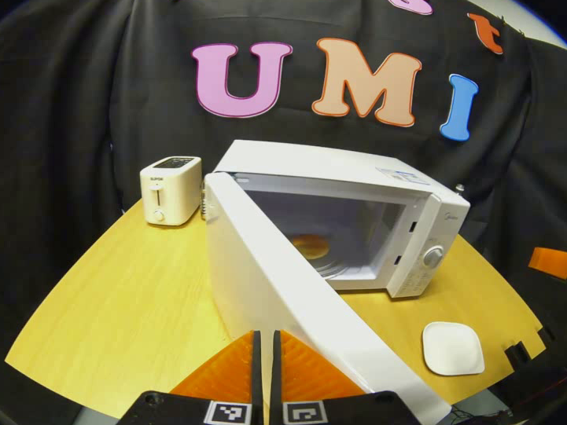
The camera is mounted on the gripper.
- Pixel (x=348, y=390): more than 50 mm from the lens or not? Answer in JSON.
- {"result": true}
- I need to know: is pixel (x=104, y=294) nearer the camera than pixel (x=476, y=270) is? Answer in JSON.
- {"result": true}
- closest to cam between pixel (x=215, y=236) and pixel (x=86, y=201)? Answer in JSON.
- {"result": "pixel (x=215, y=236)"}
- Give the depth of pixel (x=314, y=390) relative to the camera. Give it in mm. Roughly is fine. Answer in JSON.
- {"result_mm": 76}
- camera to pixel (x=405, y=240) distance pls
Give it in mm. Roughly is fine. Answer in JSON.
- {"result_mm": 394}
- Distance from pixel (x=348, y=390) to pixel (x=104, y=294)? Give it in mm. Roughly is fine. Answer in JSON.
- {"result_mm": 452}
